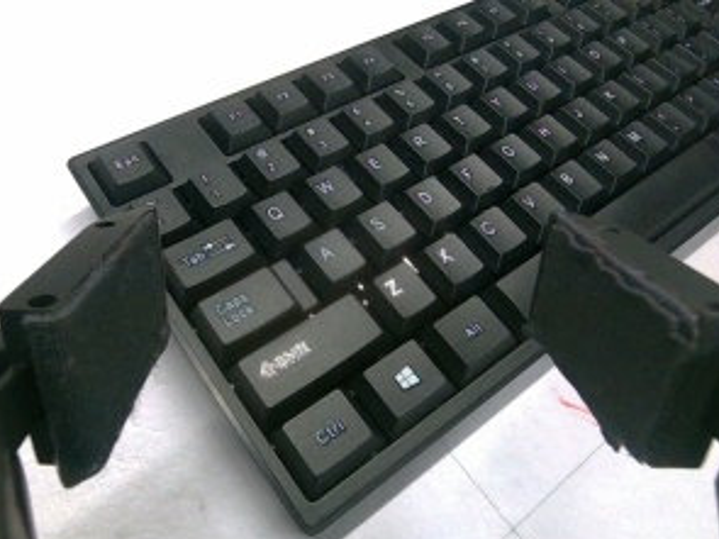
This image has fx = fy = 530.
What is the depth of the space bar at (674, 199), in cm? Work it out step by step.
Physical span ≈ 1.6 cm
Endpoints: (656, 175), (685, 214)
Apparent span = √((685 − 656)² + (214 − 175)²) = 49 px
Depth = focal length × physical span ÷ apparent span = 530 × 1.6 ÷ 49 = 17.3 cm
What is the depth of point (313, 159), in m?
0.17
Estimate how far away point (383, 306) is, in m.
0.14
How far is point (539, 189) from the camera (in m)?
0.17
